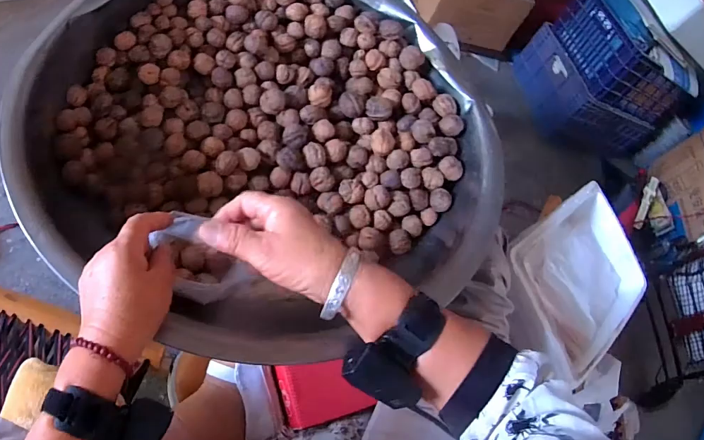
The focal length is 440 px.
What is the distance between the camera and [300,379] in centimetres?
52.2

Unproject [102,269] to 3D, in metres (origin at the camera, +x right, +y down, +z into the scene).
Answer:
(-0.193, 0.038, 0.299)

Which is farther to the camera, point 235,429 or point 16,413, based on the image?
point 235,429

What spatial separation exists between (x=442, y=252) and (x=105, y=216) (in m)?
0.45

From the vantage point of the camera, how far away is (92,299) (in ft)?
0.97

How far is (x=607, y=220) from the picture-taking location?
29.72 inches

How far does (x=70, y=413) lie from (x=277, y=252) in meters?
0.20

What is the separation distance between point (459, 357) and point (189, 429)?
0.34 m

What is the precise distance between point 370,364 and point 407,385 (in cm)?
4.4

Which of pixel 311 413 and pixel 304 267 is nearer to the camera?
pixel 304 267

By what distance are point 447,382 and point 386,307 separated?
87 mm

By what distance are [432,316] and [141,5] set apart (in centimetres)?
61.8

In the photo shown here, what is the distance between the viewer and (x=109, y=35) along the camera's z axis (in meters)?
0.56

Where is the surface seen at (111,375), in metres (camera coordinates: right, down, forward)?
(-0.171, 0.114, 0.266)

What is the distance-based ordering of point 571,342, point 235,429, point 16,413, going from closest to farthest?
point 16,413 → point 235,429 → point 571,342

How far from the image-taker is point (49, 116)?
1.551ft

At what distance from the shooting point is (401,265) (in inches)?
23.83

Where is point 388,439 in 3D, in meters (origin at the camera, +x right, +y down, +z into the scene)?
(0.054, 0.253, 0.467)

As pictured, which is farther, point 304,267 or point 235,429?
point 235,429

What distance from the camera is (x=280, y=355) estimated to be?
1.273 feet

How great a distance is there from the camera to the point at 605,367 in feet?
2.35

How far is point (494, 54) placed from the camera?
59.47 inches

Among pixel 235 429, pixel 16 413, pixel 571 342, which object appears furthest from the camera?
pixel 571 342
